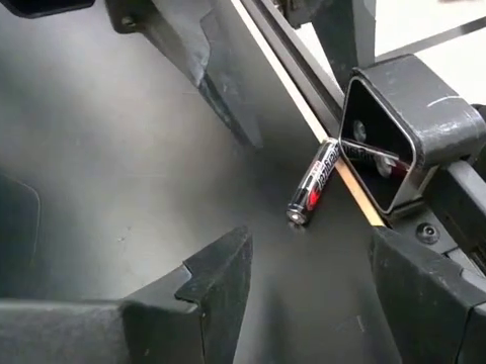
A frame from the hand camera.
how much distance between gripper fingers and the black box-shaped housing at <412, 131>
Reply in plain English.
=> That's about 0.05 m.
